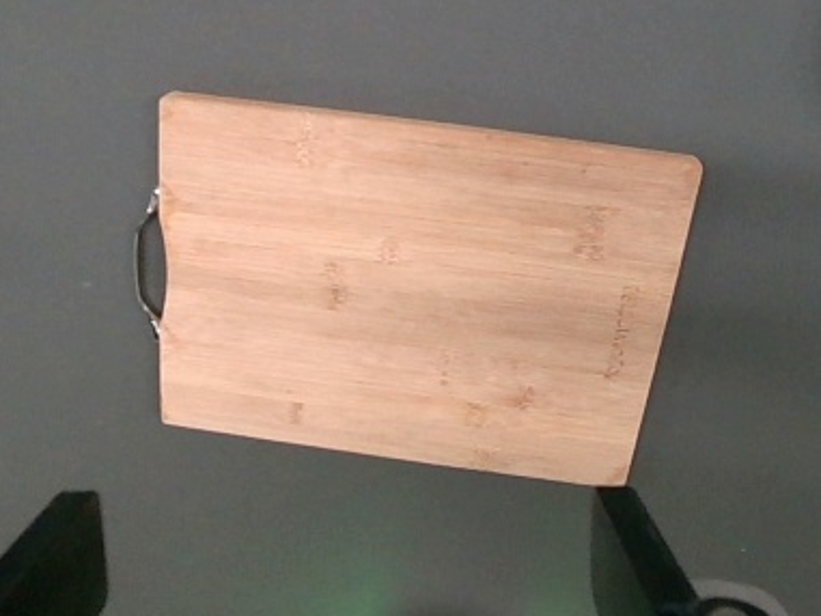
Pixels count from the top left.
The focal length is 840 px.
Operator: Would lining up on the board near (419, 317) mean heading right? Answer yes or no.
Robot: Yes
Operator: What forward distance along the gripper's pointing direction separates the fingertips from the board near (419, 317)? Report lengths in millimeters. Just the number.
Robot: 381
